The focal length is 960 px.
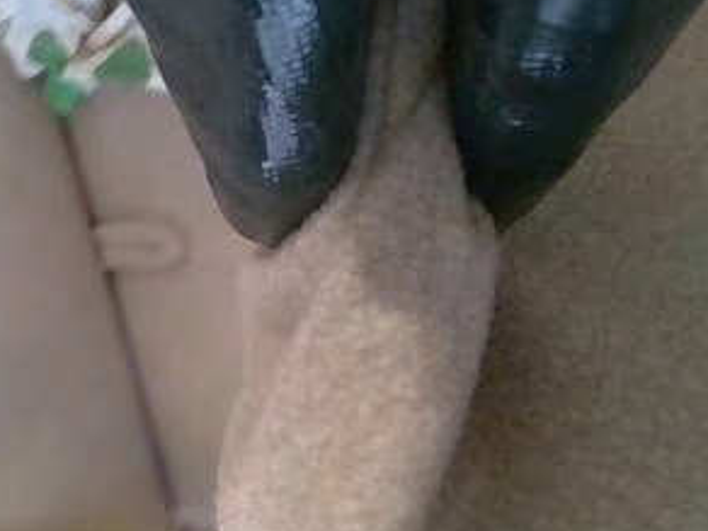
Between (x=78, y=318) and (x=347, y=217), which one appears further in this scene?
(x=78, y=318)

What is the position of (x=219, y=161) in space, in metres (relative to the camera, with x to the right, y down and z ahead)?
(-0.010, -0.008, 0.073)

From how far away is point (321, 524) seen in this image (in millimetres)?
72

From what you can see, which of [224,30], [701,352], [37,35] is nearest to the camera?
[224,30]

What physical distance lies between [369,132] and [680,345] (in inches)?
1.35

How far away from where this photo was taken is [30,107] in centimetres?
78.4

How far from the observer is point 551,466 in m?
0.080

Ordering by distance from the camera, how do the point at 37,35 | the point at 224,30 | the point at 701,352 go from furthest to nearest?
1. the point at 37,35
2. the point at 701,352
3. the point at 224,30

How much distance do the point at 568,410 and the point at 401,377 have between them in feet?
0.064

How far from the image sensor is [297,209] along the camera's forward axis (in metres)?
0.075

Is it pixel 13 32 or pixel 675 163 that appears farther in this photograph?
pixel 13 32

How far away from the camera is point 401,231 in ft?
0.234

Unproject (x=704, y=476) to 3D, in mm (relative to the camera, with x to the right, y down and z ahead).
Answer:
(28, 17, 80)

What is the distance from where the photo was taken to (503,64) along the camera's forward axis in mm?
68

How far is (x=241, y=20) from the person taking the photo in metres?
0.062

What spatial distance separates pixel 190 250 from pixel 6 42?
0.684 feet

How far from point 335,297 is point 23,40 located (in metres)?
0.721

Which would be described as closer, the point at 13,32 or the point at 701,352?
the point at 701,352

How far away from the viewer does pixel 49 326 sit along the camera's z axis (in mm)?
816

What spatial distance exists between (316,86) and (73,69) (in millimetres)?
712

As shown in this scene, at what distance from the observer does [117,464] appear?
2.834 feet

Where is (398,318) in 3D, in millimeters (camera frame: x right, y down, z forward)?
(3, 4, 71)

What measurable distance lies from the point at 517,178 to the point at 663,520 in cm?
3.0
